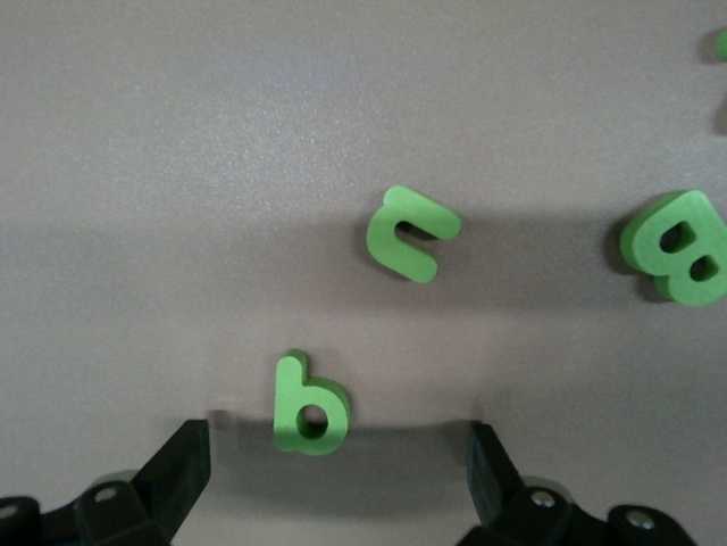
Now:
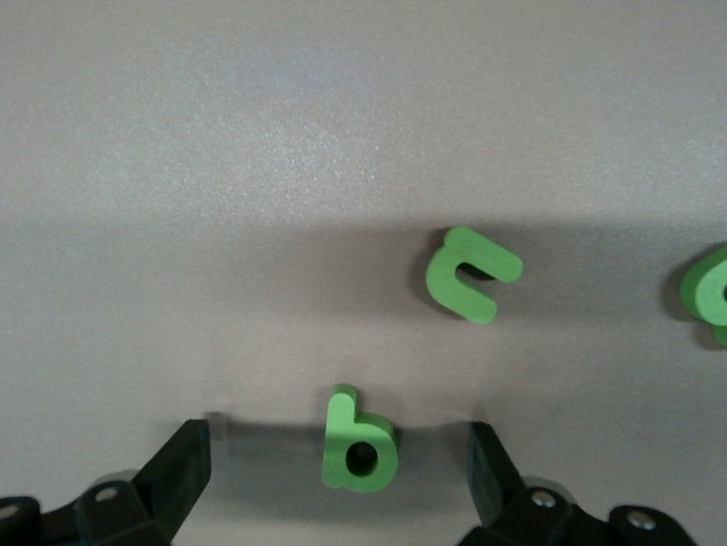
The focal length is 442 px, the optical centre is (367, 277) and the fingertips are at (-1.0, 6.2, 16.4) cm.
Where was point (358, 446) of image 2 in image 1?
[308, 409]
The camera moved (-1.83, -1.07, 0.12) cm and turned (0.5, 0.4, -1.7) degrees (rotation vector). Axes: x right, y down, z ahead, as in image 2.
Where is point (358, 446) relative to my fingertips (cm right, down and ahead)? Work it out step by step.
Same point in image 1: (308, 409)
Lens distortion: small
With the camera's turn undone = (308, 409) rotated by (-0.5, -0.4, 1.7) degrees = (301, 411)
Disparity in x = 301 − 358 = -57 px
Pixels from centre = 301 − 367 = -66 px
Depth = (focal length × move right − pixels from centre × move ahead) ÷ disparity = (442 × (-1.83) − (-66) × 0.12) ÷ (-57) = (-808.86 − (-7.92)) ÷ (-57) = -800.94 ÷ (-57) = 14.1 cm
Right of the camera = (x − centre x) × depth ÷ focal length = (358 − 367) × 14.1 ÷ 442 = -0.3 cm
Down from the camera = (y − centre y) × depth ÷ focal length = (446 − 277) × 14.1 ÷ 442 = 5.4 cm
Offset = (right, down, depth) − fingertips = (-0.3, 5.4, 14.1) − (-1.0, 6.2, 16.4) = (0.7, -0.8, -2.3) cm
Between the fingers? maybe
